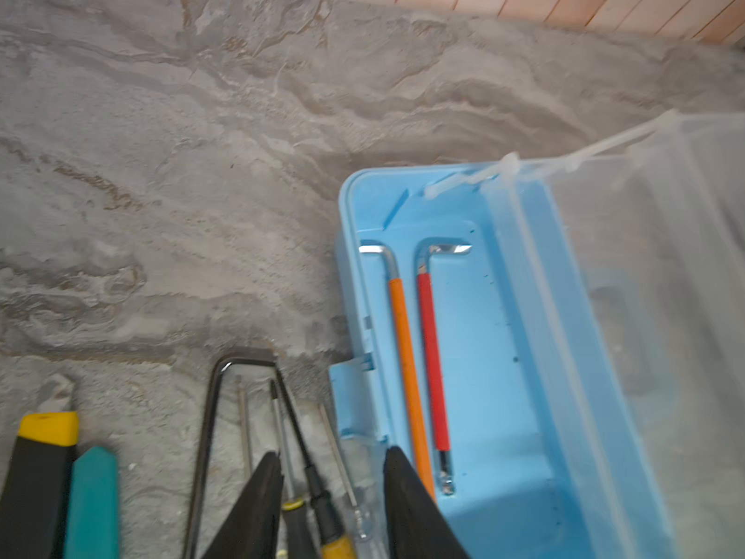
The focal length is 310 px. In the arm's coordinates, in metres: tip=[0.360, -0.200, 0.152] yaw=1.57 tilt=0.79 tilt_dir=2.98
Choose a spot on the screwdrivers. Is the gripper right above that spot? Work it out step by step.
Screwdrivers: at (325, 520)
Going straight down, the gripper lands at: (298, 428)
Gap right in the image ≈ 0.018 m
Gap up in the image ≈ -0.051 m
Image right, in the arm's axes = (cos(yaw), sin(yaw)) = (cos(1.57), sin(1.57)) = (0.001, 1.000)
Image up, in the arm's axes = (-sin(yaw), cos(yaw)) = (-1.000, 0.001)
Move = gap right × image right + gap up × image up = 0.018 × (0.001, 1.000) + (-0.051) × (-1.000, 0.001) = (0.051, 0.018) m
Target = tip + move = (0.360, -0.200) + (0.051, 0.018) = (0.411, -0.182) m
Length of the move = √(0.051² + 0.018²) = 0.054 m
Lined up (within 0.02 m)? 0.054 ≥ 0.02, so no
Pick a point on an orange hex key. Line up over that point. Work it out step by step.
Orange hex key: at (407, 363)
Going straight down, the gripper lands at: (298, 428)
Gap right in the image ≈ 0.082 m
Gap up in the image ≈ 0.041 m
Image right, in the arm's axes = (cos(yaw), sin(yaw)) = (cos(1.57), sin(1.57)) = (0.001, 1.000)
Image up, in the arm's axes = (-sin(yaw), cos(yaw)) = (-1.000, 0.001)
Move = gap right × image right + gap up × image up = 0.082 × (0.001, 1.000) + 0.041 × (-1.000, 0.001) = (-0.041, 0.082) m
Target = tip + move = (0.360, -0.200) + (-0.041, 0.082) = (0.319, -0.118) m
Length of the move = √((-0.041)² + 0.082²) = 0.092 m
Already lined up (within 0.02 m)? 0.092 ≥ 0.02, so no
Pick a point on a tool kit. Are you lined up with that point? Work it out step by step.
Tool kit: at (500, 387)
Going straight down, the gripper lands at: (298, 428)
Gap right in the image ≈ 0.164 m
Gap up in the image ≈ 0.024 m
Image right, in the arm's axes = (cos(yaw), sin(yaw)) = (cos(1.57), sin(1.57)) = (0.001, 1.000)
Image up, in the arm's axes = (-sin(yaw), cos(yaw)) = (-1.000, 0.001)
Move = gap right × image right + gap up × image up = 0.164 × (0.001, 1.000) + 0.024 × (-1.000, 0.001) = (-0.024, 0.164) m
Target = tip + move = (0.360, -0.200) + (-0.024, 0.164) = (0.336, -0.036) m
Length of the move = √((-0.024)² + 0.164²) = 0.166 m
Lined up (within 0.02 m)? 0.166 ≥ 0.02, so no
